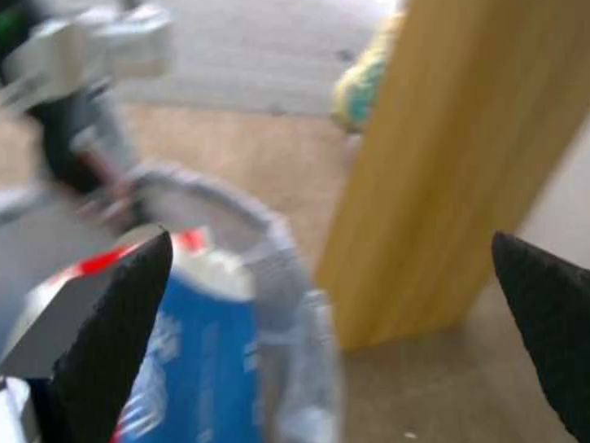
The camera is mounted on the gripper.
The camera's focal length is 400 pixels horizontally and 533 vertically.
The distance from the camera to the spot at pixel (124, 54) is 25 cm.
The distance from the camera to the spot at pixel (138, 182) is 29 cm.
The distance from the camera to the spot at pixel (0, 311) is 25 cm.
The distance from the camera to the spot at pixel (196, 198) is 30 cm.
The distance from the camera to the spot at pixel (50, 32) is 23 cm.
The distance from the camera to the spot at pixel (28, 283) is 26 cm.
